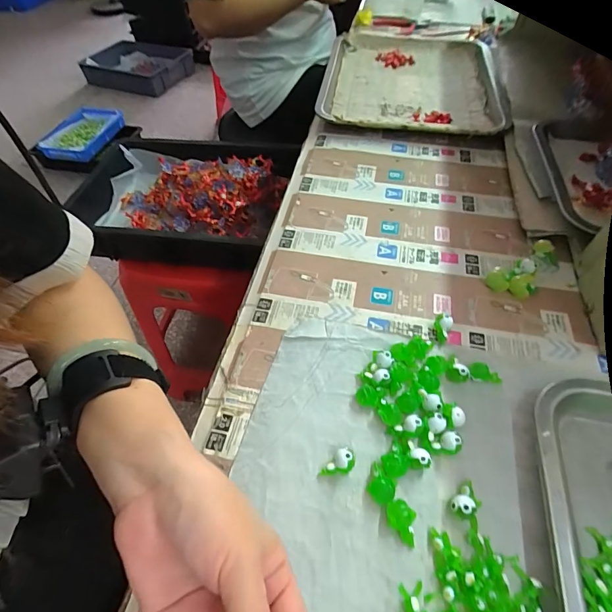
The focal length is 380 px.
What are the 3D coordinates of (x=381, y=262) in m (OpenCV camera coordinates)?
(0.076, -0.043, 0.379)

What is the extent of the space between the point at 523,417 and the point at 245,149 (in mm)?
778

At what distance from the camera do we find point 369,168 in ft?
1.542

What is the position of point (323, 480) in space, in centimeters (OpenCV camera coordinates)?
(1.2, 12.0, 25.9)

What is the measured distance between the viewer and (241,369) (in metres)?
0.311

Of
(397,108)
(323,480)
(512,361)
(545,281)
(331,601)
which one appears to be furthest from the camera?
(397,108)

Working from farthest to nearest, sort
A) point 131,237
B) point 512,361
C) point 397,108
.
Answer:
point 131,237, point 397,108, point 512,361

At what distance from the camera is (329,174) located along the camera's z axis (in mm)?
471

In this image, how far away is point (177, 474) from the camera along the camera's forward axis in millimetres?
181

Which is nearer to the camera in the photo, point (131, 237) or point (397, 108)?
point (397, 108)

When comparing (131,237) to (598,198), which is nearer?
(598,198)

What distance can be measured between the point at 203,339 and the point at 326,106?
98.1cm

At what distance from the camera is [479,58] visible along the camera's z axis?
631mm

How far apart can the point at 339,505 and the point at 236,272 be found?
1.711 feet

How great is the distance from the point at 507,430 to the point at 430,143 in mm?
382

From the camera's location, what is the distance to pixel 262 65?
939mm

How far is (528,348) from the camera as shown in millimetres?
319

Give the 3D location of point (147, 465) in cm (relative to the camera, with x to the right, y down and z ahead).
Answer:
(-7.8, 7.9, 18.6)

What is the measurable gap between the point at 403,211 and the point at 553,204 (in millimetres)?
155

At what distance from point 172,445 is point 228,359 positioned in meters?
0.134

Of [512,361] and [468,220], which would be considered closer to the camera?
[512,361]

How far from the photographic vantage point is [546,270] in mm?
369

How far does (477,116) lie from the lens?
1.762 ft
